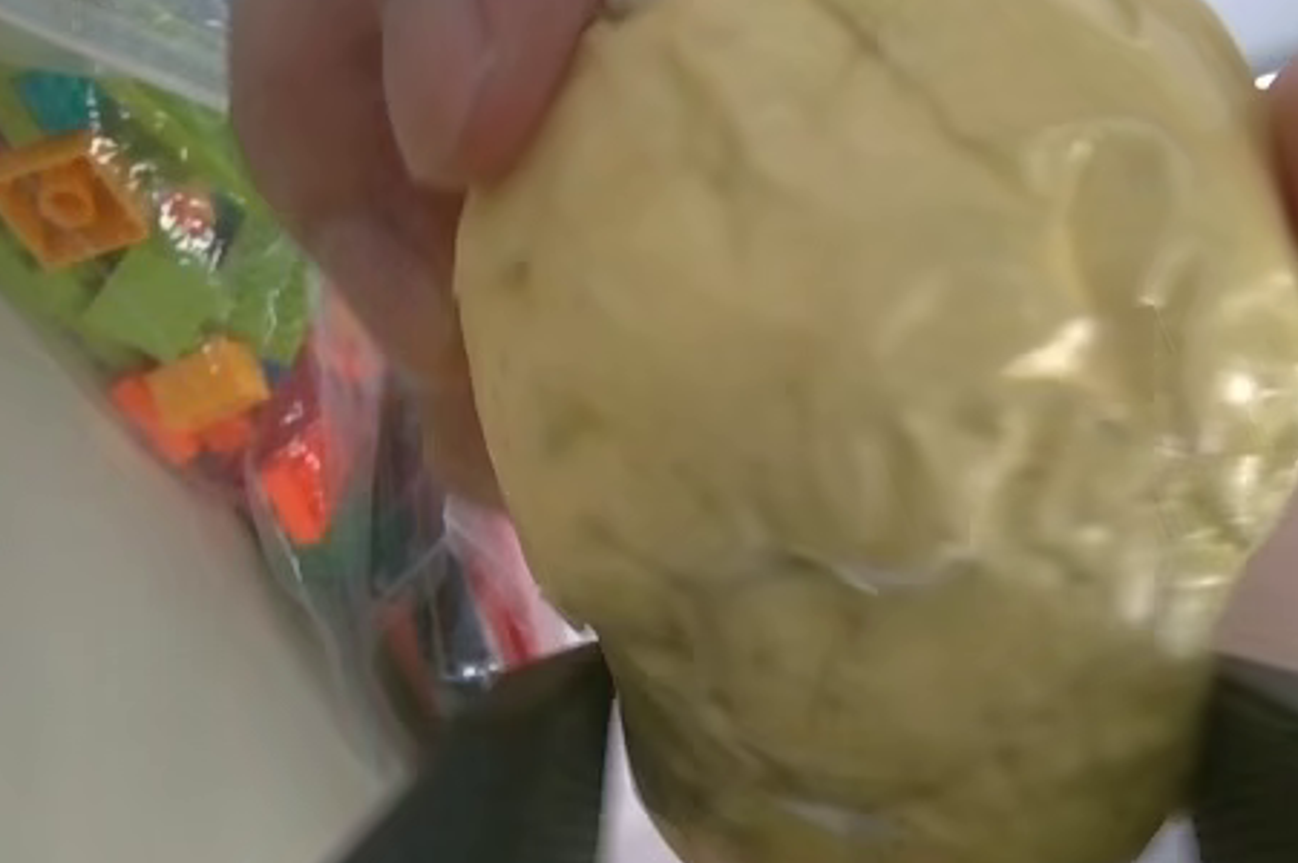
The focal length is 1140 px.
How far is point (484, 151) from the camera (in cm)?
7.9
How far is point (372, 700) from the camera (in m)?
0.49
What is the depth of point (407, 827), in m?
0.07
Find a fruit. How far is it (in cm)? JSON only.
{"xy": [873, 441], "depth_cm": 6.8}
